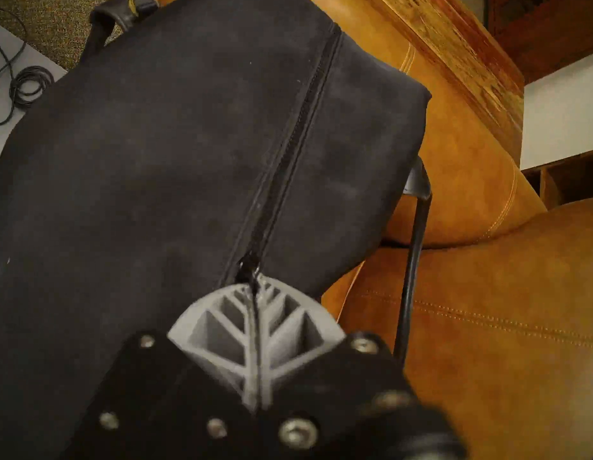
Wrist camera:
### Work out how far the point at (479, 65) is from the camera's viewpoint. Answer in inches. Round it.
37 in.

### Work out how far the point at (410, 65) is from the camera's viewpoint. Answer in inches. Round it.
17 in.

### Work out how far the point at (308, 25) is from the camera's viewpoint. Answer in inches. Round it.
7 in.

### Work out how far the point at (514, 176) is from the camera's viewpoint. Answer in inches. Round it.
21 in.

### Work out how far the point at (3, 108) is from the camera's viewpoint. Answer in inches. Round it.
23 in.

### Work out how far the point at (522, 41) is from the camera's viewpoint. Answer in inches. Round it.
69 in.

